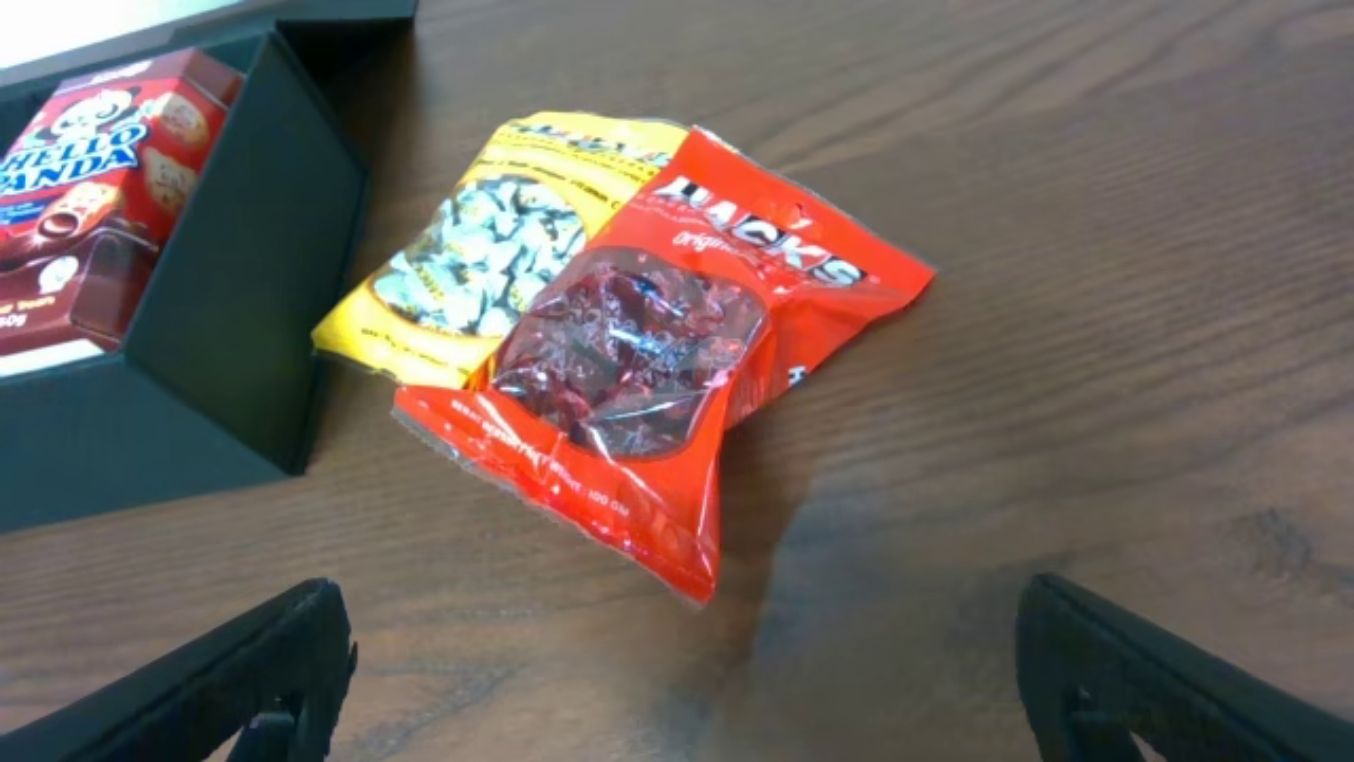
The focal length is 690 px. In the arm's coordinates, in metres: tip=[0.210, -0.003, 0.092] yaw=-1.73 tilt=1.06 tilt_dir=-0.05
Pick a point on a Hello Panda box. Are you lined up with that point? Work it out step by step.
Hello Panda box: pixel (100, 166)
Where the gripper would land if lowered vertically: (750, 740)
Gap right in the picture ≈ -0.194 m
Gap up in the picture ≈ 0.160 m
Picture right, in the arm's axes = (cos(yaw), sin(yaw)) = (cos(-1.73), sin(-1.73)) = (-0.159, -0.987)
Picture up, in the arm's axes = (-sin(yaw), cos(yaw)) = (0.987, -0.159)
Move = gap right · picture right + gap up · picture up = -0.194 · (-0.159, -0.987) + 0.160 · (0.987, -0.159) = (0.189, 0.166) m
Target = tip + move = (0.210, -0.003) + (0.189, 0.166) = (0.399, 0.163) m
Length of the move = √(0.189² + 0.166²) = 0.252 m
Lined up (within 0.02 m)? 0.252 ≥ 0.02, so no
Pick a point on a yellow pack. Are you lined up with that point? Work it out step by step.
Yellow pack: pixel (561, 168)
Where the gripper would land if lowered vertically: (750, 740)
Gap right in the picture ≈ -0.062 m
Gap up in the picture ≈ 0.211 m
Picture right, in the arm's axes = (cos(yaw), sin(yaw)) = (cos(-1.73), sin(-1.73)) = (-0.159, -0.987)
Picture up, in the arm's axes = (-sin(yaw), cos(yaw)) = (0.987, -0.159)
Move = gap right · picture right + gap up · picture up = -0.062 · (-0.159, -0.987) + 0.211 · (0.987, -0.159) = (0.218, 0.028) m
Target = tip + move = (0.210, -0.003) + (0.218, 0.028) = (0.428, 0.025) m
Length of the move = √(0.218² + 0.028²) = 0.220 m
Lined up (within 0.02 m)? 0.220 ≥ 0.02, so no
